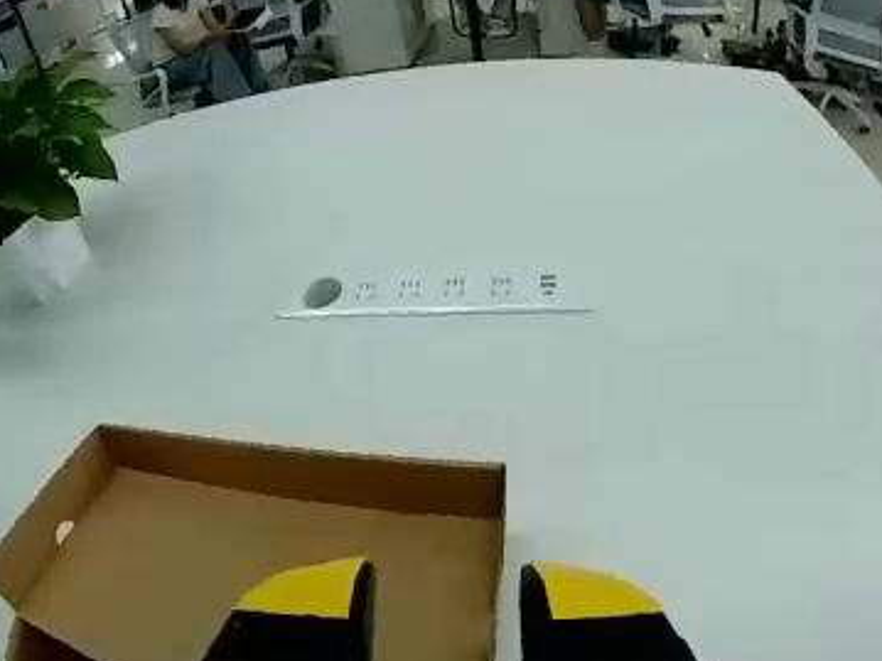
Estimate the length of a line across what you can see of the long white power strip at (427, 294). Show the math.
Actual size: about 26.6 cm
Edges: (298, 297), (578, 291)
Apparent size = sqrt((578 - 298)^2 + (297 - 291)^2) = 280 px
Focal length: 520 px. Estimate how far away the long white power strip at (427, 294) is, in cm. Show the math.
Distance from the camera = focal length * actual size / apparent size = 520 * 26.6 / 280 = 49.4 cm
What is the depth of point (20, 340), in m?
0.562
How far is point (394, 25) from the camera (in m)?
2.636
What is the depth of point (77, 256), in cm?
62.2
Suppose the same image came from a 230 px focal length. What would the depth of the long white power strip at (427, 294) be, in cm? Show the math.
Distance from the camera = focal length * actual size / apparent size = 230 * 26.6 / 280 = 21.9 cm
